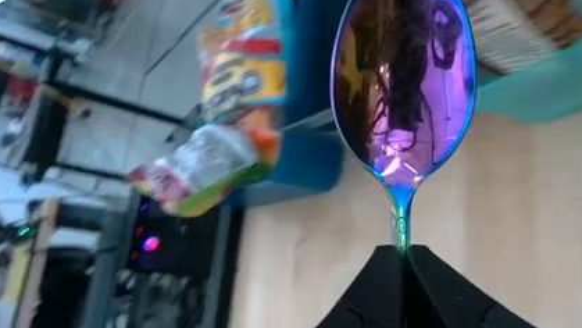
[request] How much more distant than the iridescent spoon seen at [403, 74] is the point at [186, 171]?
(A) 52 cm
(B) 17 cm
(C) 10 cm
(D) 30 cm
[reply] D
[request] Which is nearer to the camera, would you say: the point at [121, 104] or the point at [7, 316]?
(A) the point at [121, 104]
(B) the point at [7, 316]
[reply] B
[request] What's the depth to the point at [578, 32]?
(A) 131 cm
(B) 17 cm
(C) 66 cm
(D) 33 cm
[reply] B
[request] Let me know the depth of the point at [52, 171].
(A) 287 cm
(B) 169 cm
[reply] A
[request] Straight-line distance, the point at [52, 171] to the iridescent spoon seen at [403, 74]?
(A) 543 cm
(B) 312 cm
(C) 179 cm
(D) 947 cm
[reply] B
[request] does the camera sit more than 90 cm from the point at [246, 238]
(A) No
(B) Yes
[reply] A
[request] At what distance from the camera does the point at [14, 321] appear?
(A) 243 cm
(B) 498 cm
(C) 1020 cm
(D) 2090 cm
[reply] A
